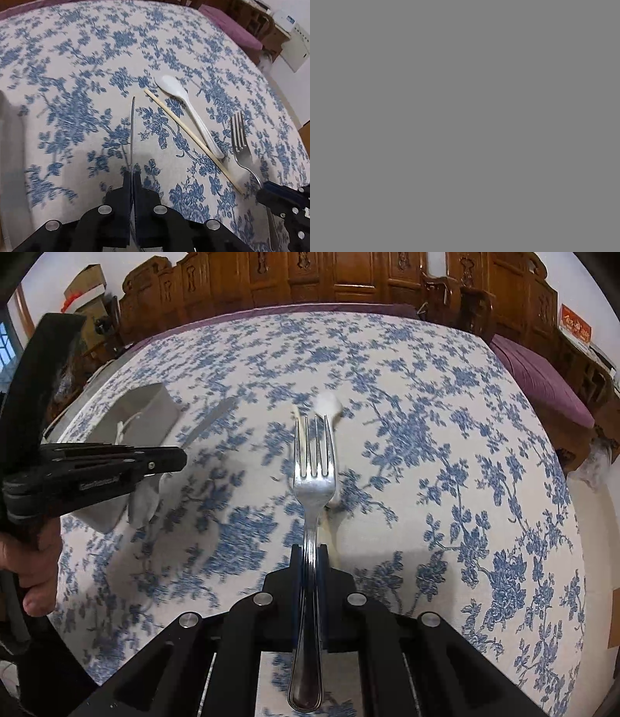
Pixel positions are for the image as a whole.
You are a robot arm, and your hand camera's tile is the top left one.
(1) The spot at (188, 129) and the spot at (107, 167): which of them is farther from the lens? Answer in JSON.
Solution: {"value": "spot at (188, 129)"}
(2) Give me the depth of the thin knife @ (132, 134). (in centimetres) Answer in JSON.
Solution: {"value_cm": 19.3}
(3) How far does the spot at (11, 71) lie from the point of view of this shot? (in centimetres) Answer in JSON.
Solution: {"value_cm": 19.4}
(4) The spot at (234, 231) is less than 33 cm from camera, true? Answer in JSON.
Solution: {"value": true}
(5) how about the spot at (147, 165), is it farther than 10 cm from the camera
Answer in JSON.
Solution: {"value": true}
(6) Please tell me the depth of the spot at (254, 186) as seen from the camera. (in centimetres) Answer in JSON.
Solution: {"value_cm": 20.3}
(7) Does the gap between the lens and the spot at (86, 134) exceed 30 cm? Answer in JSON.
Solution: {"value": false}
